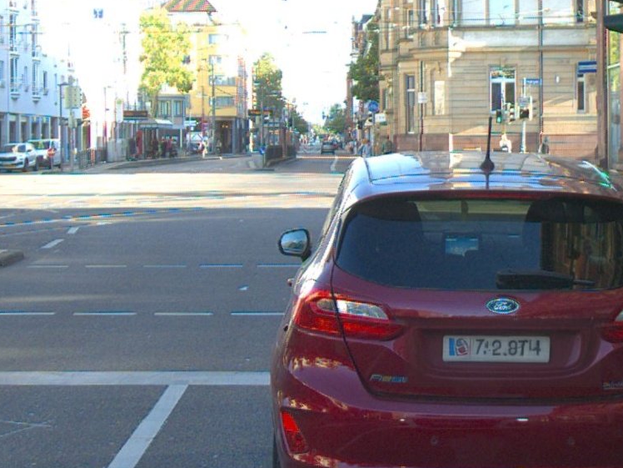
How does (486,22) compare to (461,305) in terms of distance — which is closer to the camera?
(461,305)

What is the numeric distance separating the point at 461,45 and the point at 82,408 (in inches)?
2171

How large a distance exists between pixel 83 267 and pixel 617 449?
41.5ft

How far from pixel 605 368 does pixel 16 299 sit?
9.55 metres

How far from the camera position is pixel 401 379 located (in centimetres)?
467

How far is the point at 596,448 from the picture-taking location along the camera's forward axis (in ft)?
15.1

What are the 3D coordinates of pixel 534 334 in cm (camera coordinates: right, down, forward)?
(77, 33, 465)

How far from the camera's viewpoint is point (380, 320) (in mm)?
4819

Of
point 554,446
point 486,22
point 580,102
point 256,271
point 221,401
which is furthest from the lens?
point 580,102

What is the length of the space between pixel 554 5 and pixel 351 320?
58.2 m

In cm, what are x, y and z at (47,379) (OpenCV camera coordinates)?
(-170, 89, 898)

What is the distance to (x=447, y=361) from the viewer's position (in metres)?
4.63

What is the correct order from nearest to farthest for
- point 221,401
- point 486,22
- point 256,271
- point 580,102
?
point 221,401, point 256,271, point 486,22, point 580,102

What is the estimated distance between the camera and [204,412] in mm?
7800

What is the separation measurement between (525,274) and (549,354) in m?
0.27

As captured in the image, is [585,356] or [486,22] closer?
[585,356]

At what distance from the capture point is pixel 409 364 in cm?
468

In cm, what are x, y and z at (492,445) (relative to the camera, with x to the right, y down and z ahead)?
(61, 68, 455)

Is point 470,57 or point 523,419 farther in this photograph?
point 470,57

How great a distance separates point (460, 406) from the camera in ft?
15.3

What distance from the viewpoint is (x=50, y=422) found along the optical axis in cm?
767

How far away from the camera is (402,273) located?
467 centimetres

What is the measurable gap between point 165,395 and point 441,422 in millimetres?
4177
